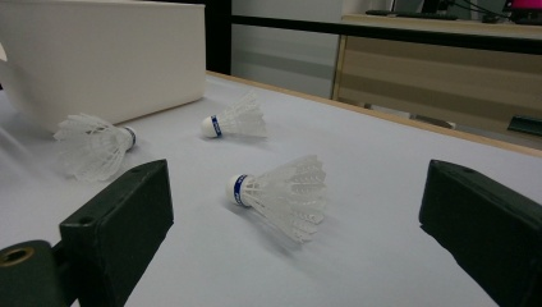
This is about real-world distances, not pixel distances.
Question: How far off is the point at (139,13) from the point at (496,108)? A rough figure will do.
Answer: about 55 in

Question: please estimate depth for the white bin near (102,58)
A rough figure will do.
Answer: about 13 in

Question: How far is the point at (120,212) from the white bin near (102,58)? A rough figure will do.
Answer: about 13 in

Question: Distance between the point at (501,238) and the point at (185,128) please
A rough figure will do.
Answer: about 14 in

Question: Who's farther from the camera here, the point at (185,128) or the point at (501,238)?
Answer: the point at (185,128)

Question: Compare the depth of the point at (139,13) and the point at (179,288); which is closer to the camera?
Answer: the point at (179,288)

